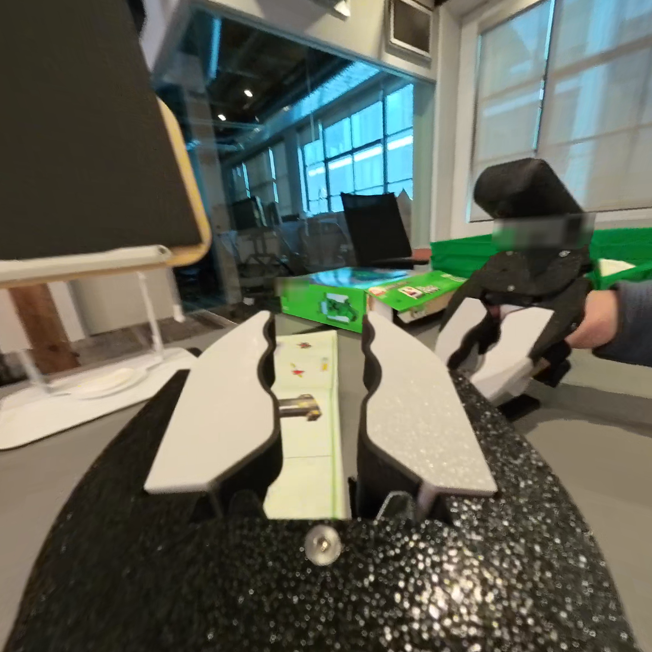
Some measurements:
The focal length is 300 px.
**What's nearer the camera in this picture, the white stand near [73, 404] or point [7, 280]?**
point [7, 280]

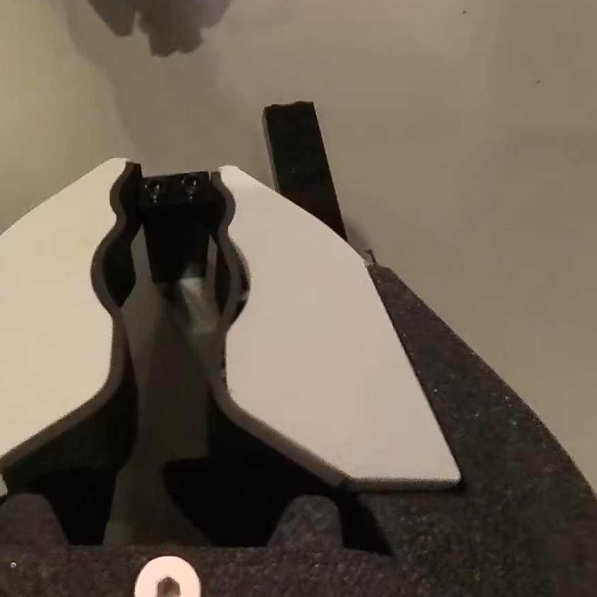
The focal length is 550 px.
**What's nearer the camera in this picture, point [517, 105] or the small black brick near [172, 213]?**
the small black brick near [172, 213]

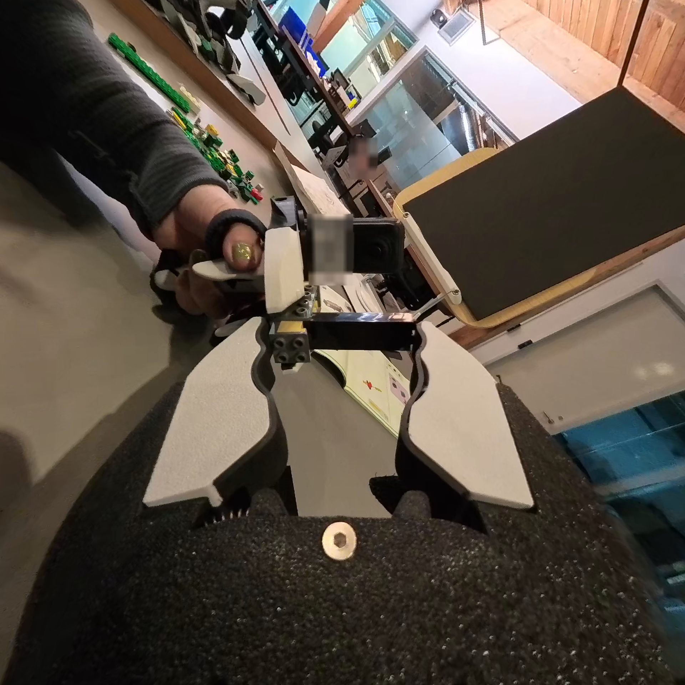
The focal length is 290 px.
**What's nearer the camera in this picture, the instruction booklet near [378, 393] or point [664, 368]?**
the instruction booklet near [378, 393]

